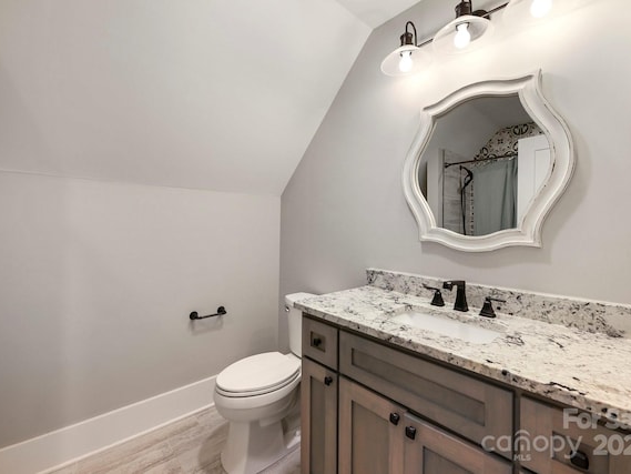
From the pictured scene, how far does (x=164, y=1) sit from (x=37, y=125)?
0.88 metres

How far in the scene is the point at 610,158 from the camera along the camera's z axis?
37.9 inches

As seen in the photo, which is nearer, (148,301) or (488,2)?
(488,2)

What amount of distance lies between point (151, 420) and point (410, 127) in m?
2.47

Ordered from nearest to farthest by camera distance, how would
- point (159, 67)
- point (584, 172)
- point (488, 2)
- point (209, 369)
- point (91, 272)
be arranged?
point (584, 172), point (488, 2), point (159, 67), point (91, 272), point (209, 369)

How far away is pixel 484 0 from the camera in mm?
1231

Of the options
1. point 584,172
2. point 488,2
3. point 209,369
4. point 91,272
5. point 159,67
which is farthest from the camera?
point 209,369

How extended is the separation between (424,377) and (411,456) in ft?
0.85

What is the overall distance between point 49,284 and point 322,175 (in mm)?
1754

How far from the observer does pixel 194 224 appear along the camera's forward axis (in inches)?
81.7

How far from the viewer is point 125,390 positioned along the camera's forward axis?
1.84 metres

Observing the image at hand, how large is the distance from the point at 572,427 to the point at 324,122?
78.0 inches

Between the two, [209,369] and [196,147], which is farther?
[209,369]

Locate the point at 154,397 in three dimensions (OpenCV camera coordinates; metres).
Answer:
(-1.09, 1.10, 1.93)

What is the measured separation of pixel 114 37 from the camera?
1.29m

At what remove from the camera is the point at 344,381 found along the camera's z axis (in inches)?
43.2

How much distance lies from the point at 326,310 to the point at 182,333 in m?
1.39

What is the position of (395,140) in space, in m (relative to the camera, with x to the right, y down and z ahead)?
(0.46, -0.55, 1.59)

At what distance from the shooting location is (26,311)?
5.05 ft

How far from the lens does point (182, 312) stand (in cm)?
204

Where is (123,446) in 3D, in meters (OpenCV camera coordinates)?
(-1.17, 1.28, 1.74)

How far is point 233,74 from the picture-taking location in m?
1.61

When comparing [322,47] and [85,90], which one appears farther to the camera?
[322,47]
